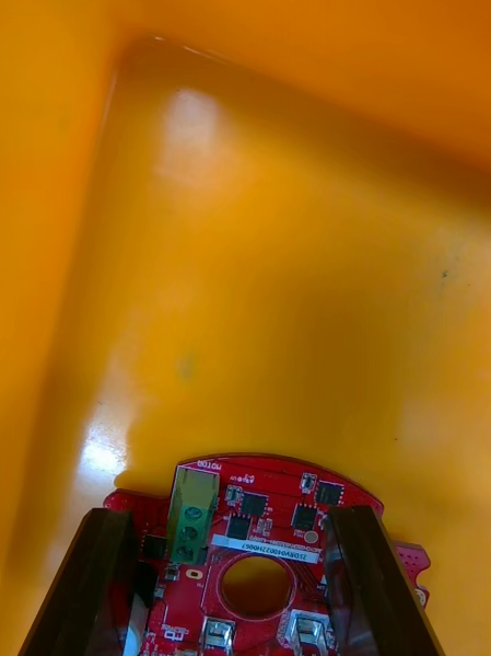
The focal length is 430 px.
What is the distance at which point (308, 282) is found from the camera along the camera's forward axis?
9.3 centimetres

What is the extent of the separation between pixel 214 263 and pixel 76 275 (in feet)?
0.099

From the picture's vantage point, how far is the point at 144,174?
86 mm

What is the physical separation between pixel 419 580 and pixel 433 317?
77 millimetres

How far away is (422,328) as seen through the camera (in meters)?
0.096

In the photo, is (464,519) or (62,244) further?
(464,519)

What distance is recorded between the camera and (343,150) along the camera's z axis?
84 mm

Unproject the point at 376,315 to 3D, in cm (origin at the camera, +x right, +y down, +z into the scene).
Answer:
(2.9, -0.3, 9.6)

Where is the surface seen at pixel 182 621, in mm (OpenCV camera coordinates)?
(-17, 78, 114)

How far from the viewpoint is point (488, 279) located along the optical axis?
9.2 centimetres

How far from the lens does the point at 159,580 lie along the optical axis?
0.365 ft

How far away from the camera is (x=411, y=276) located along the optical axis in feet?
0.303

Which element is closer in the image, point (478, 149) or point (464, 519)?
point (478, 149)

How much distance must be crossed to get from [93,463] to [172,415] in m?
0.026

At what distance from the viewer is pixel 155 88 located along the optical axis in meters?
0.081

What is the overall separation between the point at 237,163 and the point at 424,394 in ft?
0.221

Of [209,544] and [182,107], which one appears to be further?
[209,544]
